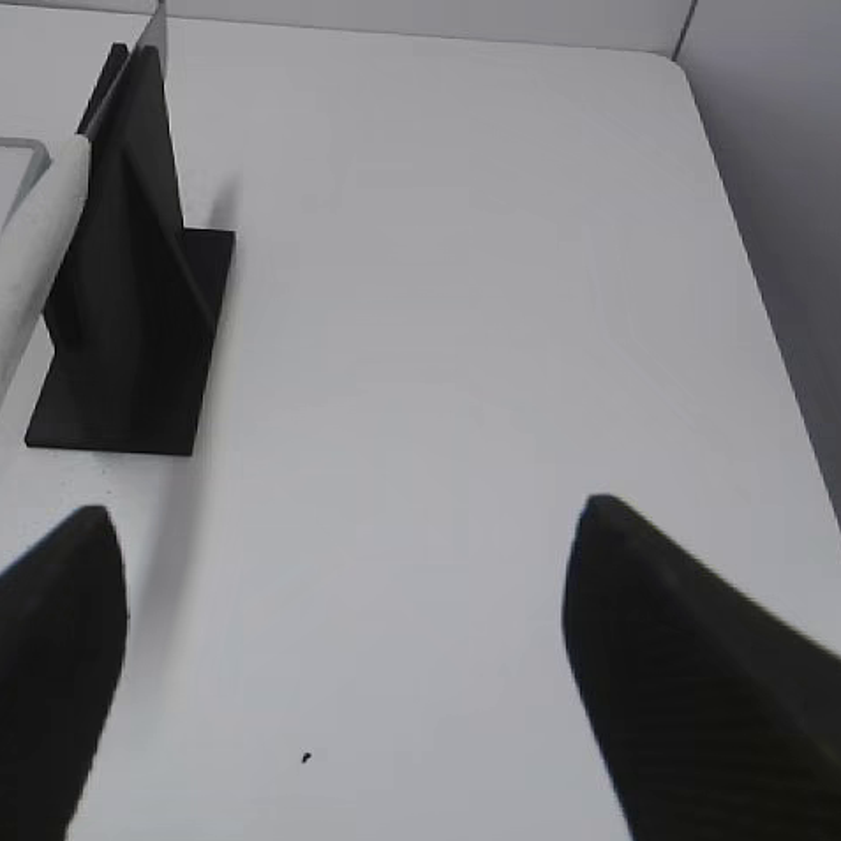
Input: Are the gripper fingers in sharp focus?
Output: No, they're blurry
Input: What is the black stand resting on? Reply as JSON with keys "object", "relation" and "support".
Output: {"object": "black stand", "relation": "on", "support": "white tabletop"}
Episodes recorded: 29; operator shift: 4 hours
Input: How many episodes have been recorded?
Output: 29 episodes have been recorded.
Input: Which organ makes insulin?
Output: The pancreas
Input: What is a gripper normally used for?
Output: Grasping and holding objects
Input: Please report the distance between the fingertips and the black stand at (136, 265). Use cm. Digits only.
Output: 30.5
